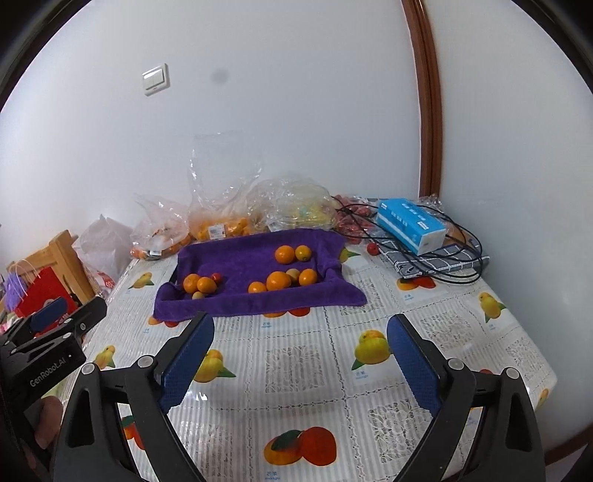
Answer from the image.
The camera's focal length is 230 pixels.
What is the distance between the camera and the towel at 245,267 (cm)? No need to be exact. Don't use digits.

forty-nine centimetres

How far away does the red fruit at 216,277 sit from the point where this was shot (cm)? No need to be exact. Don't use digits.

forty-four centimetres

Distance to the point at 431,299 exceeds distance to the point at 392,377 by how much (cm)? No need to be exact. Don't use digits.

ten centimetres

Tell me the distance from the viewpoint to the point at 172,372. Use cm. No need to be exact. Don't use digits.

seven centimetres

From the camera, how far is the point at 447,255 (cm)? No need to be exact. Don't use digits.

forty-two centimetres

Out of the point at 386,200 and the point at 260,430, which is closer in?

the point at 260,430

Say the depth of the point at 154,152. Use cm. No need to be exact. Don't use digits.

fifty-five centimetres

